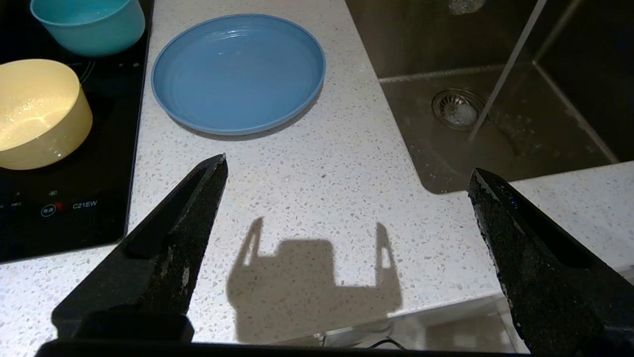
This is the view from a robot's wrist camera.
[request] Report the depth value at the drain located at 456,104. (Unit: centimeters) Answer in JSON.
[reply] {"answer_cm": 71.0}
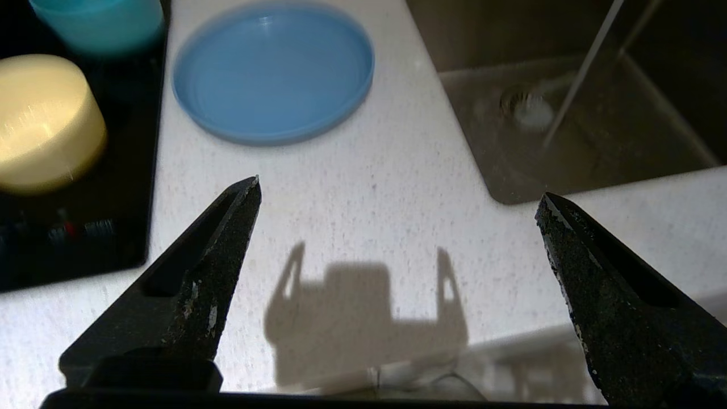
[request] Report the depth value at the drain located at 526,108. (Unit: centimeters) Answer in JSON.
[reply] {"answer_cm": 68.8}
